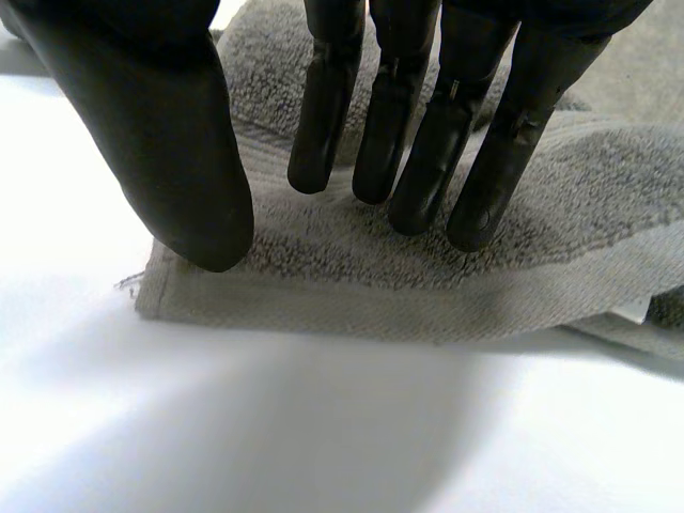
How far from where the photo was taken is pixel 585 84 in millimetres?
602
